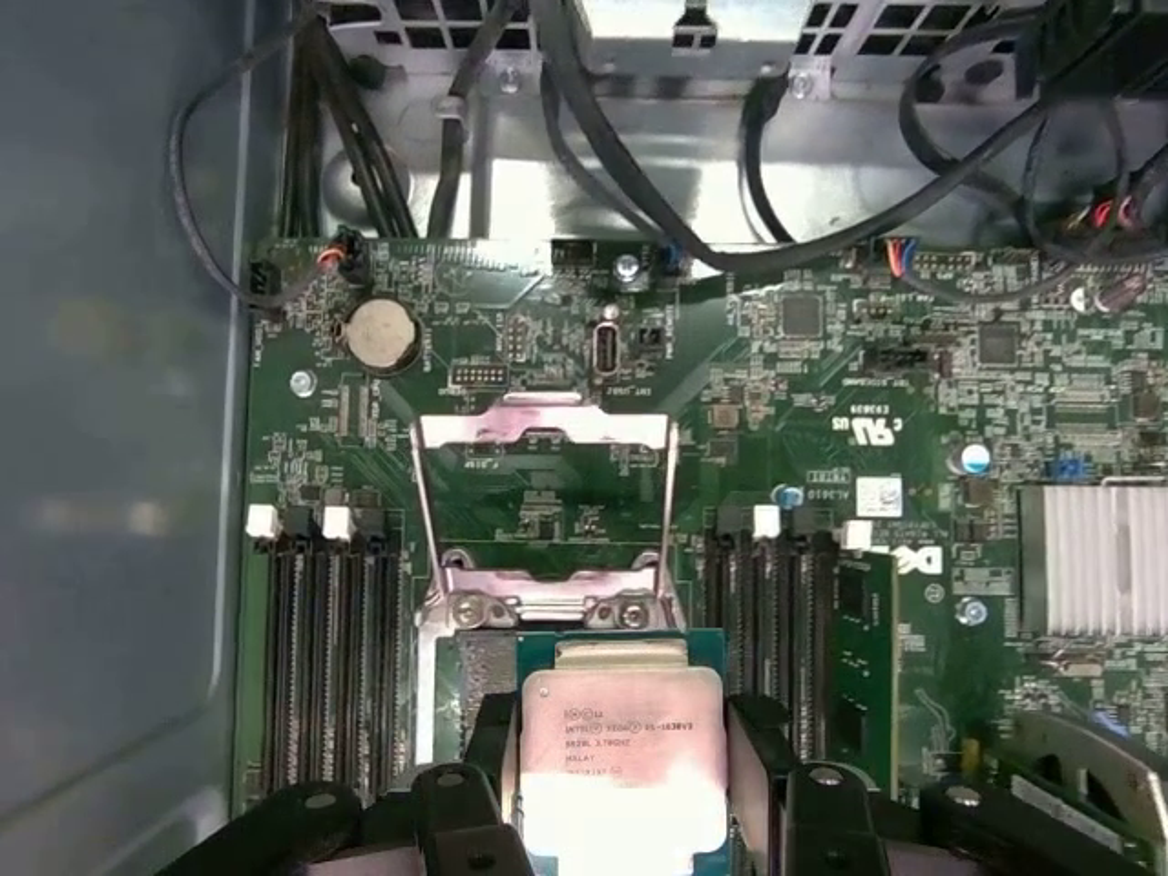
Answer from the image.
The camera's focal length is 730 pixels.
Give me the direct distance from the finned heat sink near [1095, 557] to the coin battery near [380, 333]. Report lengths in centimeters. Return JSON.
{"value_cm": 20.8}
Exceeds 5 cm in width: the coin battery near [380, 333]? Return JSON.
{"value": false}
